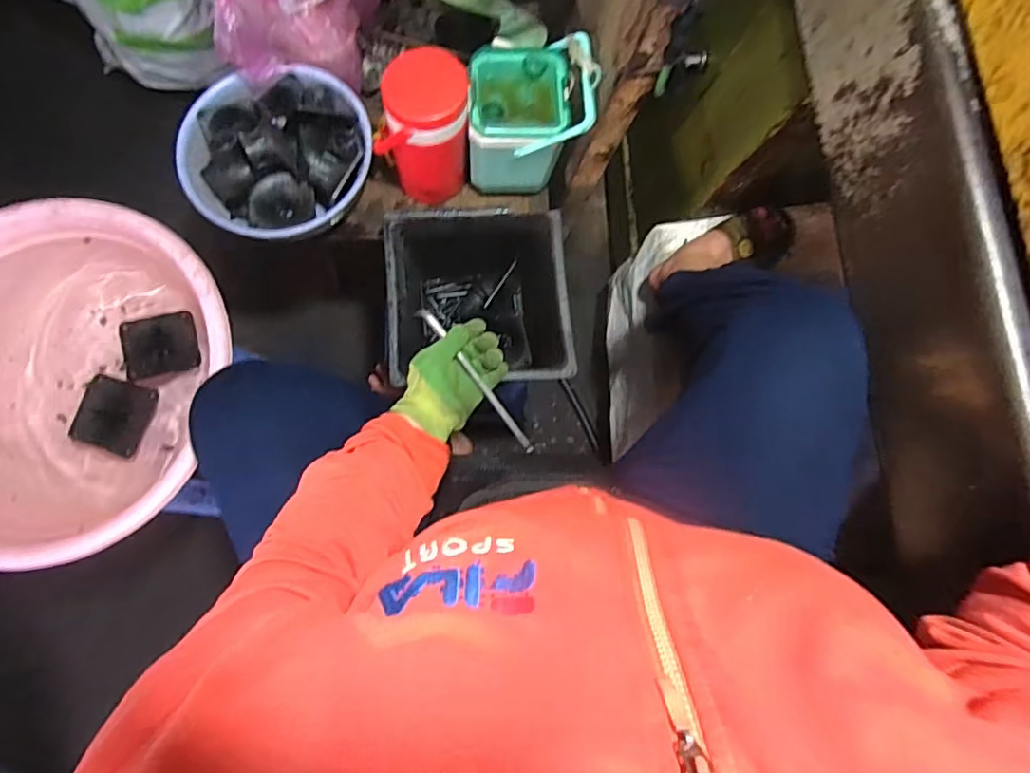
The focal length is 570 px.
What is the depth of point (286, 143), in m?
0.747
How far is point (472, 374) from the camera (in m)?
0.637
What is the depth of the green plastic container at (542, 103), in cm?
76.7
